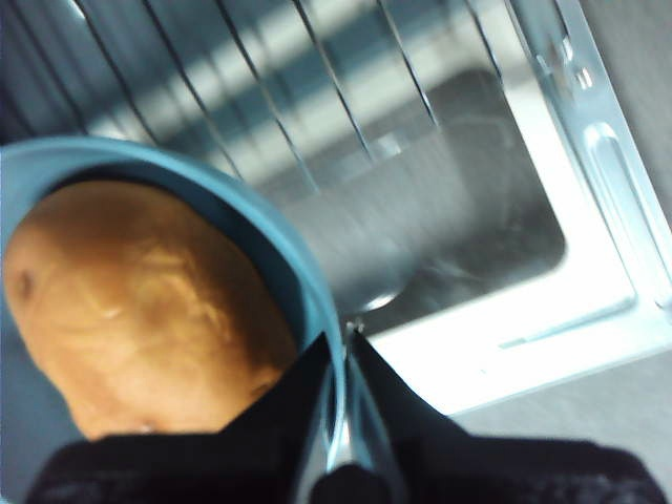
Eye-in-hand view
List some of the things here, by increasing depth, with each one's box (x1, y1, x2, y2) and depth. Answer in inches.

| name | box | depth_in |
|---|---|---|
| brown bread roll | [3, 181, 296, 439] | 4.6 |
| metal wire rack | [1, 0, 440, 193] | 10.1 |

